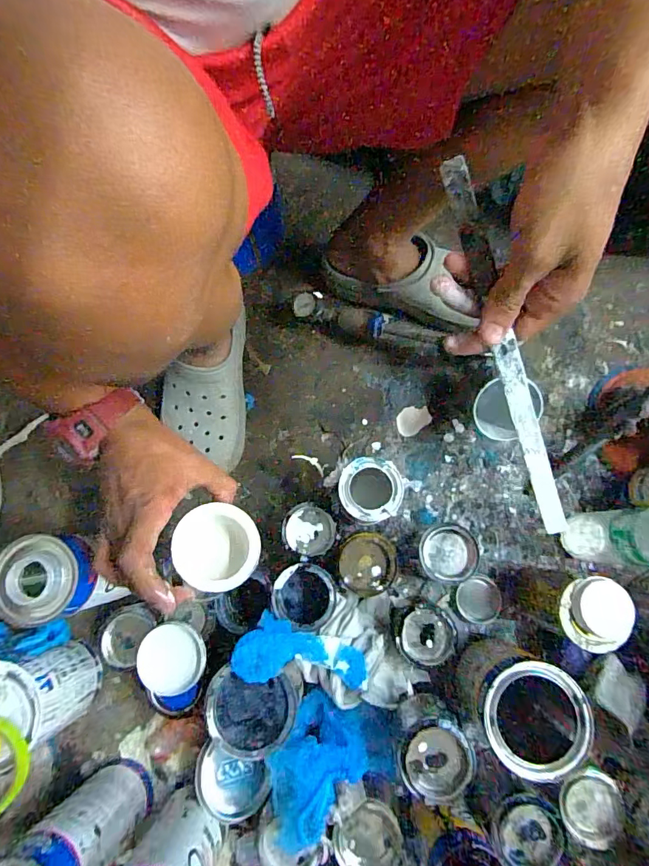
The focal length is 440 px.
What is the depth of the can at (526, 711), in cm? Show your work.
Endpoints: (518, 647), (518, 778)
Real size ≈ 14.6 cm
Size in the image = 778 - 647 = 131 px
Distance from the camera = focal length * real size / size in the image = 440 * 14.6 / 131 = 49.0 cm
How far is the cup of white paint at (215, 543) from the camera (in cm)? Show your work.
Endpoints: (216, 502), (216, 594)
Real size ≈ 8.4 cm
Size in the image = 594 - 502 = 92 px
Distance from the camera = focal length * real size / size in the image = 440 * 8.4 / 92 = 40.2 cm
